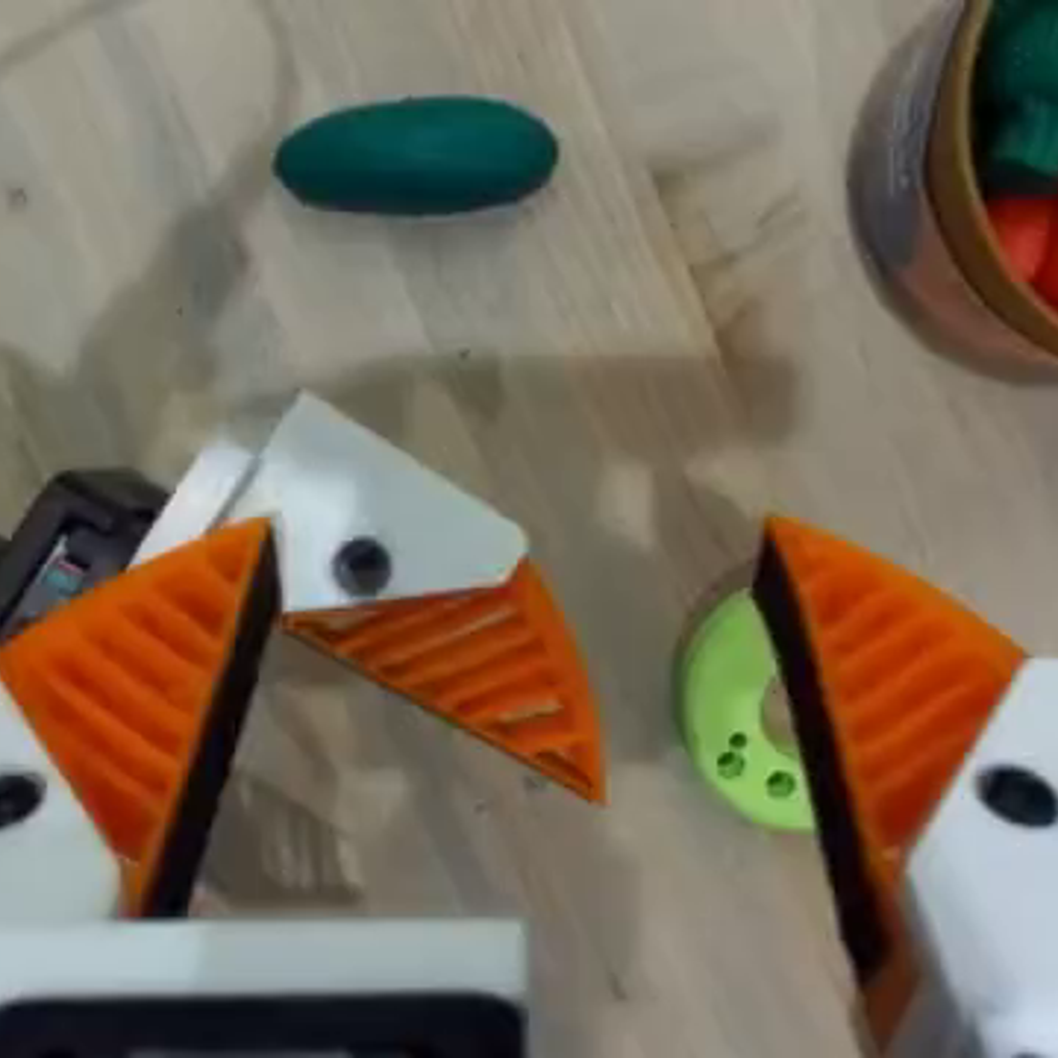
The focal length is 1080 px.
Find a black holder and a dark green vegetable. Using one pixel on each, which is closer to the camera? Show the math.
Black holder: pixel (74, 542), depth ≈ 18.7 cm
Dark green vegetable: pixel (409, 154), depth ≈ 33.2 cm
Comparison: 18.7 < 33.2
Closer to the camera: black holder
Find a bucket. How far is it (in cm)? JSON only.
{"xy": [941, 251], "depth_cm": 29.9}
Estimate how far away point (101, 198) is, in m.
0.358
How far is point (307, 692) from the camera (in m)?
0.379
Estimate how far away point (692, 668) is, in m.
0.364
